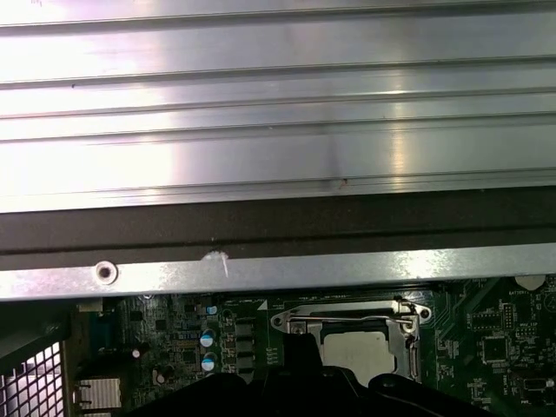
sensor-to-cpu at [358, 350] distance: 211 millimetres
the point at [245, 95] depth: 240 millimetres
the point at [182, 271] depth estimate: 69 millimetres
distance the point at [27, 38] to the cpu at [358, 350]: 307 millimetres
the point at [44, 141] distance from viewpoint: 239 millimetres
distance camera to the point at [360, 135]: 244 millimetres
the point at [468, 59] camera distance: 238 millimetres
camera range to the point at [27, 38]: 238 millimetres
